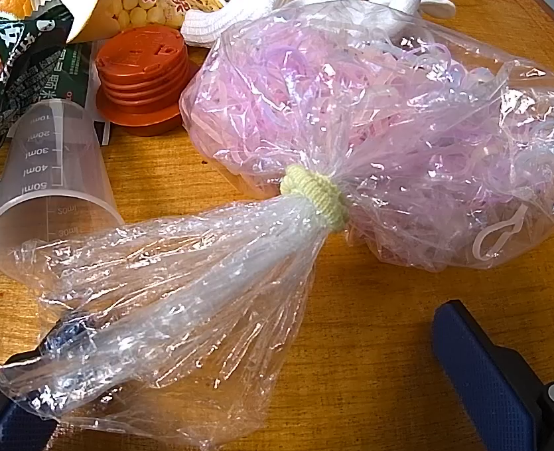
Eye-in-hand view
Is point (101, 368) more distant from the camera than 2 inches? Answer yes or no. yes
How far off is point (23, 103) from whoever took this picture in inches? roughly 4.3 inches
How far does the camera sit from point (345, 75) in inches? roughly 3.5 inches
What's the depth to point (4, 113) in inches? roughly 4.0 inches
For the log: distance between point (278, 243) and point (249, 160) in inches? roughly 1.0 inches
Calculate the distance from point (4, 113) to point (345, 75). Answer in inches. roughly 4.0 inches
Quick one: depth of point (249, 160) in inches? roughly 3.8 inches
